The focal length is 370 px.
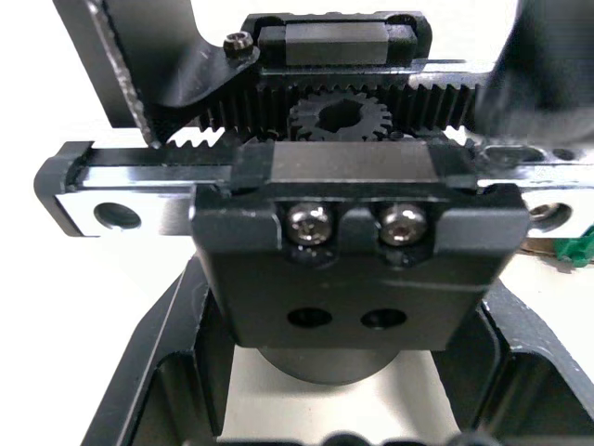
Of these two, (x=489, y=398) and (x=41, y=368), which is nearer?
(x=489, y=398)

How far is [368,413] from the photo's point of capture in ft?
0.28

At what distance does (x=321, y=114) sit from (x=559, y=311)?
88 millimetres

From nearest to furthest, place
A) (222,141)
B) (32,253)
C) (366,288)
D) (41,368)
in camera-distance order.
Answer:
1. (366,288)
2. (222,141)
3. (41,368)
4. (32,253)

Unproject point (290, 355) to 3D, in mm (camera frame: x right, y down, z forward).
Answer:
(-1, 29, 78)

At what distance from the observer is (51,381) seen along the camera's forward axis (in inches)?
3.62

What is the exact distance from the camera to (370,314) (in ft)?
0.18

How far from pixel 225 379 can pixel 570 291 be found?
0.318ft

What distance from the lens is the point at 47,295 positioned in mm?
109

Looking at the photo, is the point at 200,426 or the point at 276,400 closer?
the point at 200,426

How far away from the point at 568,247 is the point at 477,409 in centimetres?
6.6

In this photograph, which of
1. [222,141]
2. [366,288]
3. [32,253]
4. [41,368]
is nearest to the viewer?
[366,288]

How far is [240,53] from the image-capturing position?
0.06 meters

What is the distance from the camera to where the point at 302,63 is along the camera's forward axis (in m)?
0.07

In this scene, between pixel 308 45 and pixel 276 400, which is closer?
pixel 308 45

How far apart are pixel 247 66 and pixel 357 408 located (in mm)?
78

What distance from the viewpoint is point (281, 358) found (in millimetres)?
83

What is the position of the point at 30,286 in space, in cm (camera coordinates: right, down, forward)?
(-8.1, 2.1, 11.1)

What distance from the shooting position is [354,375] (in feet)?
0.27

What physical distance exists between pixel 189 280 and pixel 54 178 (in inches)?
1.09

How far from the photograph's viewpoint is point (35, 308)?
106 millimetres

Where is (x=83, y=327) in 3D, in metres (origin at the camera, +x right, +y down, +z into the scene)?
(-0.059, 0.030, 0.101)
